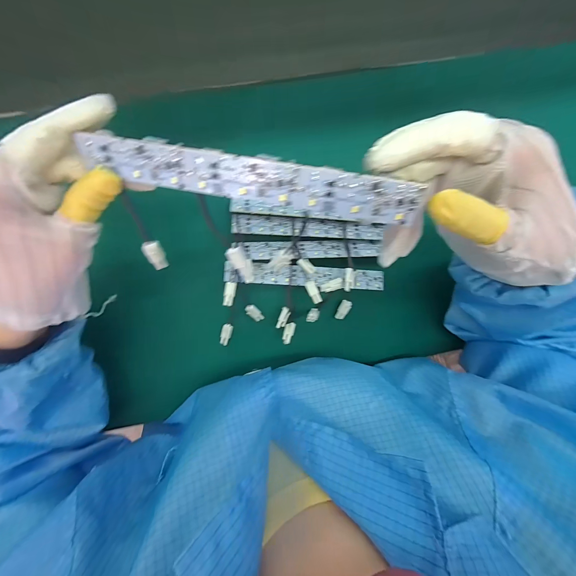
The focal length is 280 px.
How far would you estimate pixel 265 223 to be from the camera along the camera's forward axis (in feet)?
1.063

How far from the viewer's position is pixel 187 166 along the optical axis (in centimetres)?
15.7

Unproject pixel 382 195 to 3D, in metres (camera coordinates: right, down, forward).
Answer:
(0.050, -0.048, 0.147)

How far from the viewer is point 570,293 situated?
7.54 inches

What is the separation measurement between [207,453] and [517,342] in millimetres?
315

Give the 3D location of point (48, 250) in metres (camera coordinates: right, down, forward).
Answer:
(-0.138, -0.022, 0.162)

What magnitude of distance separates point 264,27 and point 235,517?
62.0cm

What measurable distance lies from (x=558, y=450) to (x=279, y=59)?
24.17 inches

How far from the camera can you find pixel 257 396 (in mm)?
247

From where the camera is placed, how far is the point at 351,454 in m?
0.195

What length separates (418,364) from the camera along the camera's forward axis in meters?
0.331

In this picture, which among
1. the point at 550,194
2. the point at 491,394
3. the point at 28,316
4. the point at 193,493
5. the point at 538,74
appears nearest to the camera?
the point at 550,194

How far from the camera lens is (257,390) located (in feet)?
0.827

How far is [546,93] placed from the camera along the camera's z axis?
1.917 ft

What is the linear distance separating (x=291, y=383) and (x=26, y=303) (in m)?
0.200

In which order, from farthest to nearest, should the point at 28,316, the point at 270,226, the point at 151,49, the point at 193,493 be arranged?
the point at 151,49, the point at 270,226, the point at 193,493, the point at 28,316

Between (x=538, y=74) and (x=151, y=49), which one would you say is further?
(x=538, y=74)

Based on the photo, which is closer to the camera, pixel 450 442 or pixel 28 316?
pixel 28 316

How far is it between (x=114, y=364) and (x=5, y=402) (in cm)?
12.6

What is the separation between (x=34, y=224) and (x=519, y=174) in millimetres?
260

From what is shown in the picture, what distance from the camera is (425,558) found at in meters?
0.152

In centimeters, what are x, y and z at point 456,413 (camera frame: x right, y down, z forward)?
(15.8, 11.8, 26.3)

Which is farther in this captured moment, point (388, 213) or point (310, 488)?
point (310, 488)
